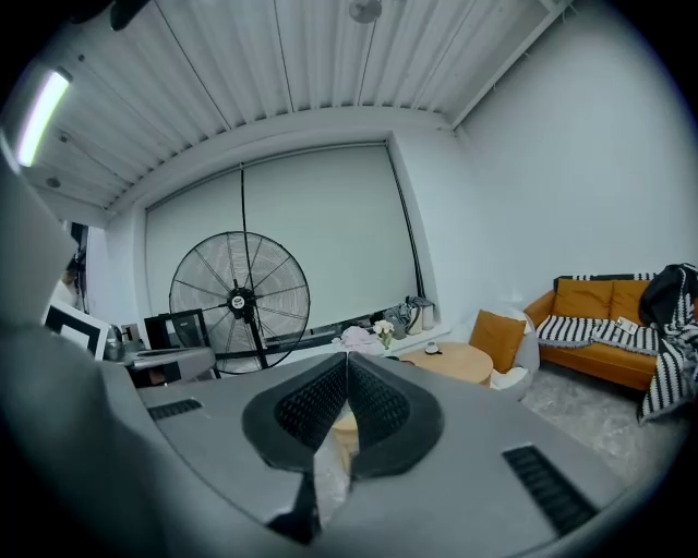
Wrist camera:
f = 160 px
### Is pixel (283,316) further back in the scene than pixel (356,123)?
no

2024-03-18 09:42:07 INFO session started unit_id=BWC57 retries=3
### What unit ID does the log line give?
The unit ID in the log line is BWC57.

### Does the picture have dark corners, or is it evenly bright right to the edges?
It has dark corners.

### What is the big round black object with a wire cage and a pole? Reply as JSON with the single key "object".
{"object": "fan"}

### Please report the distance between the lens and the table @ (453,363). Round it.
The table @ (453,363) has a depth from the camera of 71 cm.

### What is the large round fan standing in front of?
The fan is standing in front of a large window covered by a pale blind.

